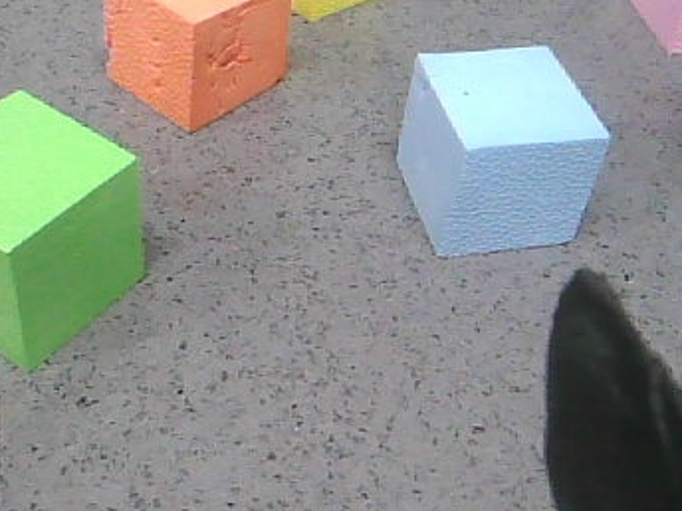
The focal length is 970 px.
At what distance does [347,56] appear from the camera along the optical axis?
49.4cm

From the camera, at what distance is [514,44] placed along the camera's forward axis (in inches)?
20.33

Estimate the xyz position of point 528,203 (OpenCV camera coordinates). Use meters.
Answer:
(0.074, -0.021, 0.390)

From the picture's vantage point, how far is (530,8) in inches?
21.37

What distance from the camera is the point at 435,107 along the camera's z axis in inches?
15.11

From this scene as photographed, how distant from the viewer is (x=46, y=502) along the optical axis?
311 mm

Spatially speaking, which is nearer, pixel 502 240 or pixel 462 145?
pixel 462 145

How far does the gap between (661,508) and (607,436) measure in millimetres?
11

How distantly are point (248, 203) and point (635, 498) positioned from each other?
1.069ft

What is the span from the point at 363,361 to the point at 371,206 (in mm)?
83

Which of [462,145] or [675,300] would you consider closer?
[462,145]

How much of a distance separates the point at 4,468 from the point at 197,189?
14.5 centimetres

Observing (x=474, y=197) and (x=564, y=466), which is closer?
(x=564, y=466)

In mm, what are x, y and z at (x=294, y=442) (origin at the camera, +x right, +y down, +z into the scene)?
(-16, 63, 336)

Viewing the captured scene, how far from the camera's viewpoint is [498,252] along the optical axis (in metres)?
0.41

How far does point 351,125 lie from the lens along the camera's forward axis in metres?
0.46

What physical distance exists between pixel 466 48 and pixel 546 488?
0.25 m

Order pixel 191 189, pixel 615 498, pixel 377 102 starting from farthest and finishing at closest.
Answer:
pixel 377 102, pixel 191 189, pixel 615 498

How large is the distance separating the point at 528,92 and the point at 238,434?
0.17m

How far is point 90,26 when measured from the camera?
49.0 centimetres

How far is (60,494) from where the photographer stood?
313mm

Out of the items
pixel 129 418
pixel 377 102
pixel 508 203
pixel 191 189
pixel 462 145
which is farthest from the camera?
pixel 377 102

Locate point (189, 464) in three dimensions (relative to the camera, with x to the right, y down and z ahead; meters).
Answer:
(-0.050, 0.069, 0.325)
